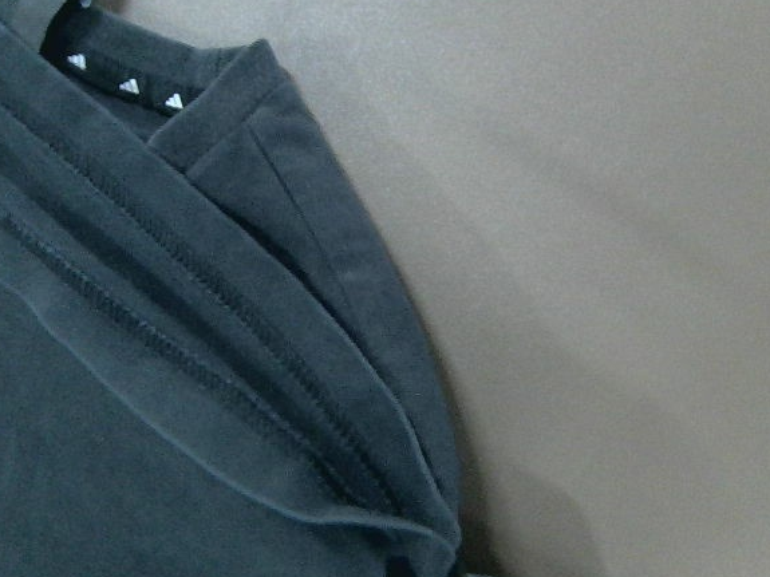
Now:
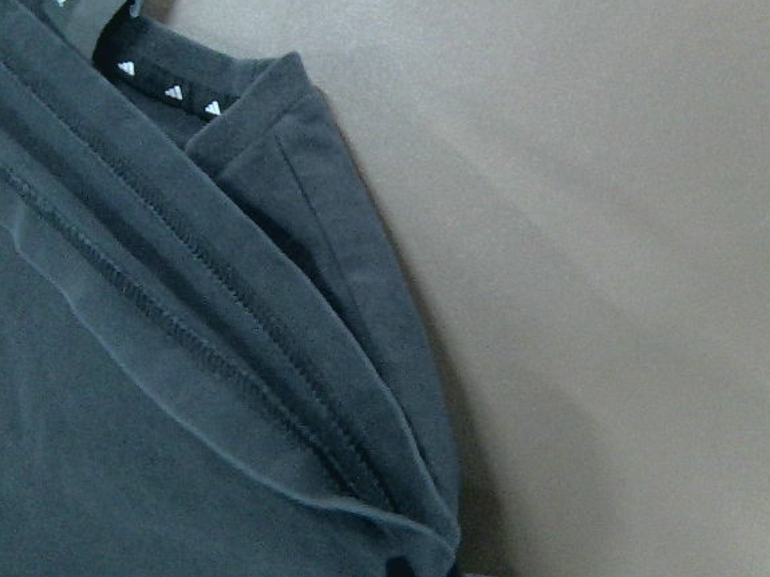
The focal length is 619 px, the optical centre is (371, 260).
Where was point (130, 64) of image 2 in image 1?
[81, 57]
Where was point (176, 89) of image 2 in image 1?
[131, 82]
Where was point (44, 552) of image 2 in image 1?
out of view
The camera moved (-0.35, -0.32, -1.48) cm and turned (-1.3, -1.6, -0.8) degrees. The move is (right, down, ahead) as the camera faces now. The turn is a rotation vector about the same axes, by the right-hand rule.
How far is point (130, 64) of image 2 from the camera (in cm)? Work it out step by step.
In image 1: (81, 57)
Lens distortion: small
With the camera's turn undone = (81, 57) rotated by (1.3, 1.6, 0.8) degrees = (103, 40)
Disparity in x = 103 - 130 = -27 px
Pixels from centre = 103 - 371 = -268 px
Depth = (focal length * move right - pixels from centre * move ahead) / disparity = (619 * (-0.35) - (-268) * (-1.48)) / (-27) = (-216.65 - 396.64) / (-27) = -613.29 / (-27) = 22.7 cm
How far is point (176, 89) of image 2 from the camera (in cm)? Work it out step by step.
In image 1: (131, 82)
Lens distortion: small
With the camera's turn undone = (131, 82) rotated by (1.3, 1.6, 0.8) degrees = (152, 65)
Disparity in x = 152 - 176 = -24 px
Pixels from centre = 152 - 371 = -219 px
Depth = (focal length * move right - pixels from centre * move ahead) / disparity = (619 * (-0.35) - (-219) * (-1.48)) / (-24) = (-216.65 - 324.12) / (-24) = -540.77 / (-24) = 22.5 cm
